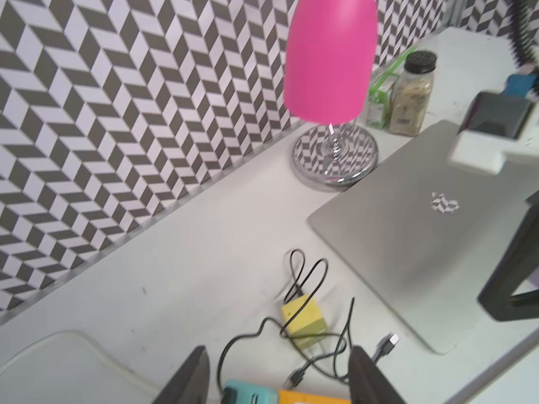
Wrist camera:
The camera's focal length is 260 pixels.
Relative to my fingers, the grey laptop is on my right.
The axial distance from the jaws to the teal charger is 2.4 in.
The side offset from the fingertips to the teal charger works out to 0.4 in to the left.
